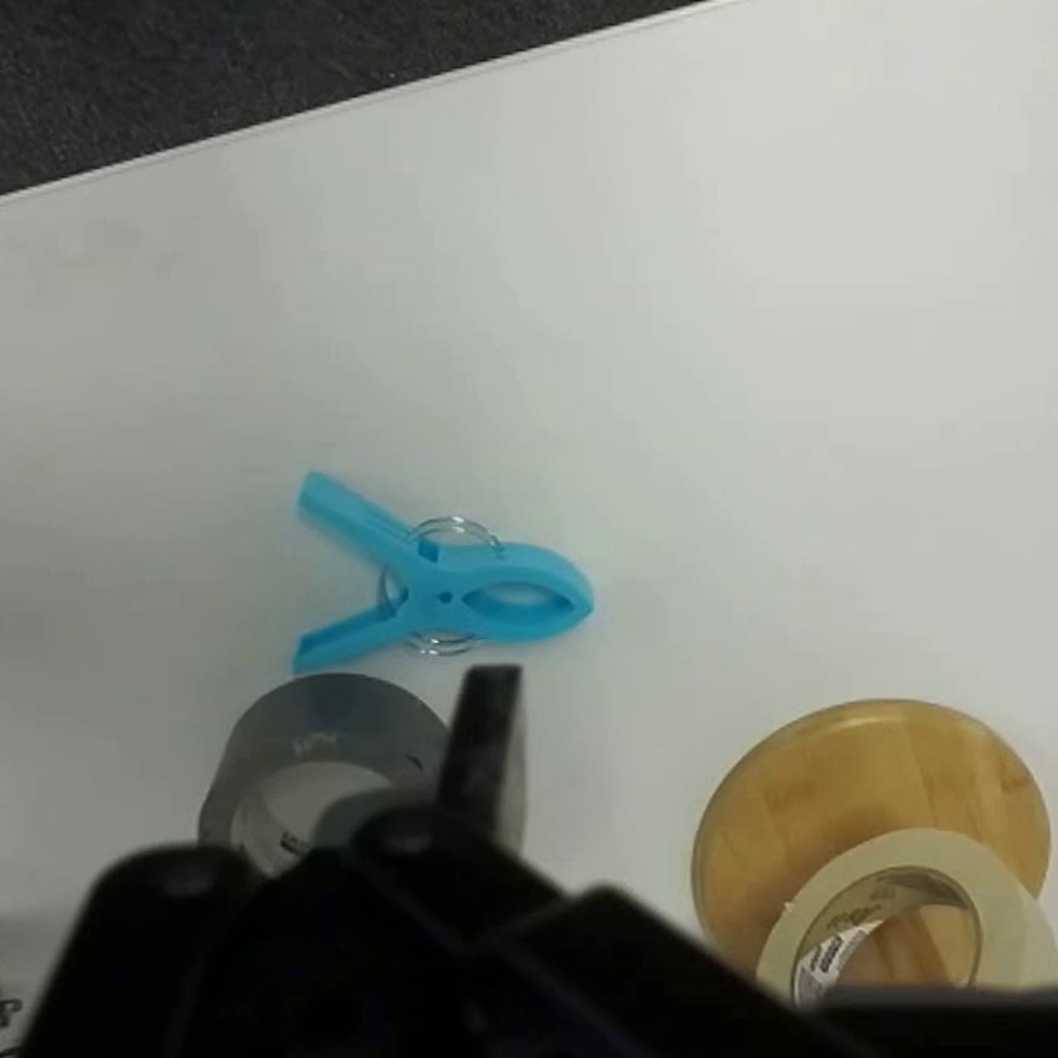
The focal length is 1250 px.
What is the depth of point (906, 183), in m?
0.473
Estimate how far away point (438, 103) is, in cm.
44.7
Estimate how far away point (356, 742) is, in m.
0.492
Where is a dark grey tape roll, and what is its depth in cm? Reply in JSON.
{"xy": [340, 737], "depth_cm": 49.1}
